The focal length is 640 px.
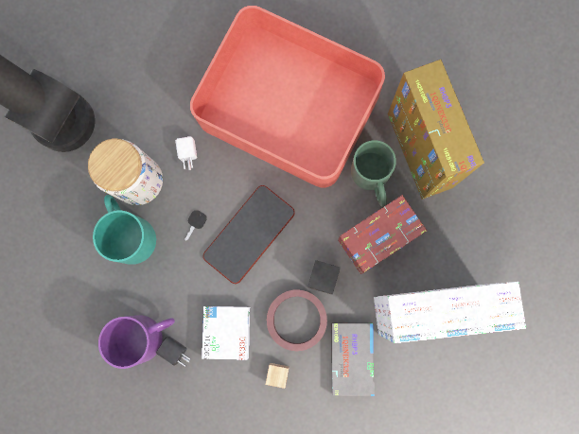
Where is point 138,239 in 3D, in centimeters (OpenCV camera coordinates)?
(-25.4, 3.8, 107.1)

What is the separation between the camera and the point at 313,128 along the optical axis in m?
1.085

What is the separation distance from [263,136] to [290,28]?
0.602 feet

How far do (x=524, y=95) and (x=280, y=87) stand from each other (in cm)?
41.6

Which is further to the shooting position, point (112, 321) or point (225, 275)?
point (225, 275)

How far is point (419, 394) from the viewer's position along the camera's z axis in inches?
40.35

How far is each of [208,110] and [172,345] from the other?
15.77 inches

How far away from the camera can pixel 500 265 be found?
3.432ft

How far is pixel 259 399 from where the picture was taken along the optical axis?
1.034m

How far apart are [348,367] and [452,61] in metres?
0.546

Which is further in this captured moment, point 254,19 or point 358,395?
point 254,19

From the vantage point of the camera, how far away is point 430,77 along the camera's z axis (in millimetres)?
884

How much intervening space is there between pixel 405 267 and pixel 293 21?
469 millimetres

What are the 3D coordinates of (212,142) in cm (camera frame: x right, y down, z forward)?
(-13.2, -12.8, 109.2)

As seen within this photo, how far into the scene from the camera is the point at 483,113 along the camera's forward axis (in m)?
1.080

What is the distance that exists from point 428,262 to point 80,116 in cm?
62.9

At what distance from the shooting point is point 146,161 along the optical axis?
3.211 ft

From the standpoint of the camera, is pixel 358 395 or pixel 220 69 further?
pixel 220 69

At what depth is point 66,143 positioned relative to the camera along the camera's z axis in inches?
41.96

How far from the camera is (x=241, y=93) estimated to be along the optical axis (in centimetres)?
109.8

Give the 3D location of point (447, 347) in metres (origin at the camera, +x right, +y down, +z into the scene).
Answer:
(0.257, 0.212, 1.033)
